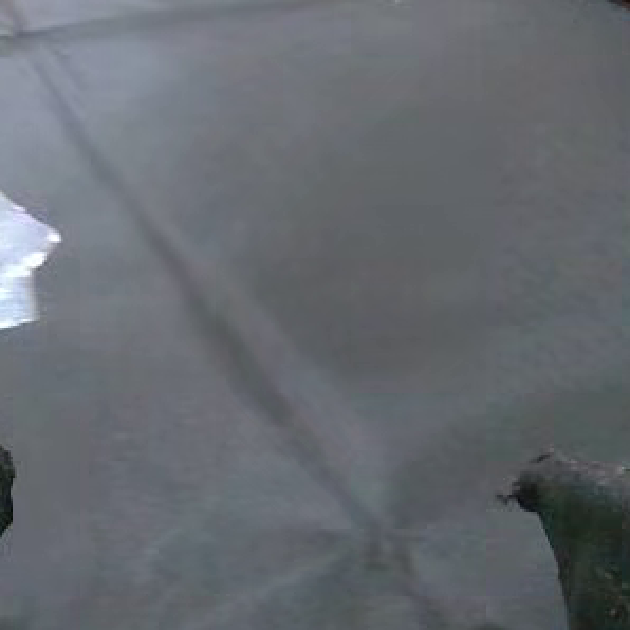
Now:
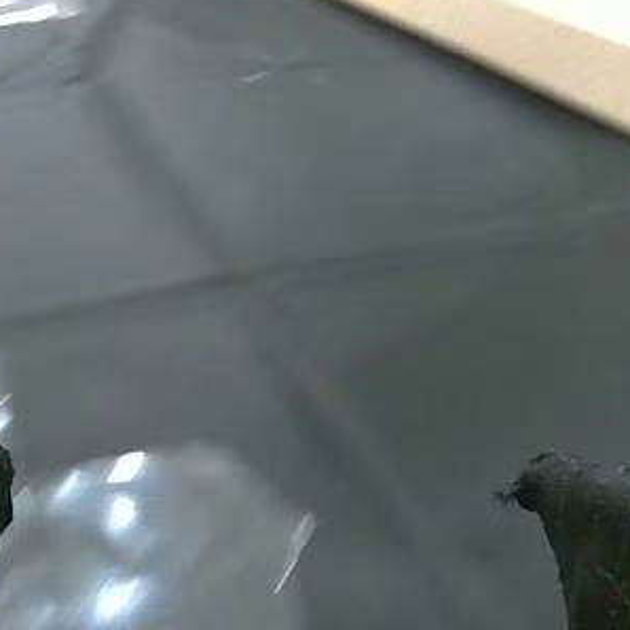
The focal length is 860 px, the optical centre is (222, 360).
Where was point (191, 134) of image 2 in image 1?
out of view
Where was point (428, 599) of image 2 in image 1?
[160, 282]
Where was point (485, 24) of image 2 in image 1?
out of view
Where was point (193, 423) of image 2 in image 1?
out of view
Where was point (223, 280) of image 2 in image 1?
[13, 33]
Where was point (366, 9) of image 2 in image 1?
out of view
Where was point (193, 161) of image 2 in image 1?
out of view
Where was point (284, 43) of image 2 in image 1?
out of view
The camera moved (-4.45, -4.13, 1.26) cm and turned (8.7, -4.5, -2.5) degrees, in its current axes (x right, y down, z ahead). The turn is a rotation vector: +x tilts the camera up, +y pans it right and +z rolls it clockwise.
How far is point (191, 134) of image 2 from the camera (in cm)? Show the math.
Same point in image 1: out of view, so can't triangulate
Estimated depth ~ 40.0 cm
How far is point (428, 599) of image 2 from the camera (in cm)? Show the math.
Same point in image 1: (160, 282)
Lens distortion: small
With the camera's turn undone = (160, 282) rotated by (-8.7, 4.5, 2.5) degrees = (228, 412)
Parallax in x = 228 - 428 = -200 px
Pixels from centre = 228 - 222 = 6 px
Depth = (focal length * move right - pixels from centre * move ahead) / parallax = (860 * (-4.45) - 6 * 1.26) / (-200) = (-3827 - 7.56) / (-200) = -3834.56 / (-200) = 19.2 cm
